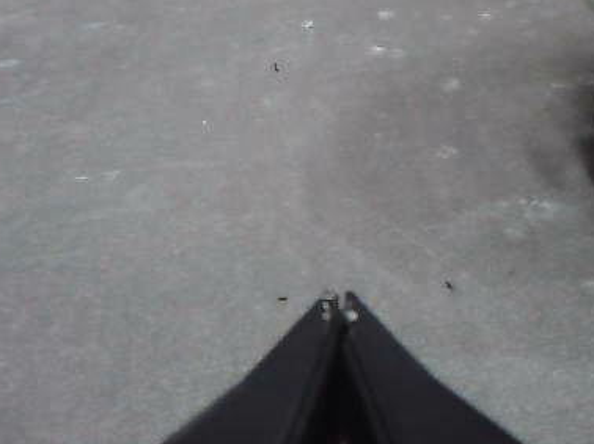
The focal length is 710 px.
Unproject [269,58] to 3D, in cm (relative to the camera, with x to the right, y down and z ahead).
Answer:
(-2.0, -12.1, 52.0)

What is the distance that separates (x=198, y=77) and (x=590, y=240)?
11.70 inches

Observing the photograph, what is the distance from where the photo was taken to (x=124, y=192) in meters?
0.394

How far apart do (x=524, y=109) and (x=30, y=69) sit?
1.194 feet

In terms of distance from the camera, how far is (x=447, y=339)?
0.282 meters

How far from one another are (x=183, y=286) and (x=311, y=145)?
12.8cm

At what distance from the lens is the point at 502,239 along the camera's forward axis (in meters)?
0.326

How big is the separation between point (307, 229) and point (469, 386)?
118mm

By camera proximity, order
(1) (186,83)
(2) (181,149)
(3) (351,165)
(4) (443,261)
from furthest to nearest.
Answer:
1. (1) (186,83)
2. (2) (181,149)
3. (3) (351,165)
4. (4) (443,261)

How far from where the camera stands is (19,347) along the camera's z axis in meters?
0.308

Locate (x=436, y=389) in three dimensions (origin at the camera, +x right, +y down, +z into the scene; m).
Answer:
(0.018, 0.022, 0.094)

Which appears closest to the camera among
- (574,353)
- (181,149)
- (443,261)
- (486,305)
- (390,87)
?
(574,353)

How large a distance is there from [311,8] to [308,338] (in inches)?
20.66

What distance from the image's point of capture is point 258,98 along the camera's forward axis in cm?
46.9

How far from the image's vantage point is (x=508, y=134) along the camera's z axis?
1.303 ft

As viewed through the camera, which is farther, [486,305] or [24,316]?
[24,316]

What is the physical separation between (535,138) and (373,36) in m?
0.187

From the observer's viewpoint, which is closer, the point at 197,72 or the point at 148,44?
the point at 197,72

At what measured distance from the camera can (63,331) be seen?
0.311 meters

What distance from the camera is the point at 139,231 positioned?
14.29 inches

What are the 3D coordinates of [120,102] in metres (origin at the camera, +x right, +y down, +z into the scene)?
(-0.119, -0.081, 0.486)

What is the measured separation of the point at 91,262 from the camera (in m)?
0.347

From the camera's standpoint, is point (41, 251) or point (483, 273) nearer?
point (483, 273)
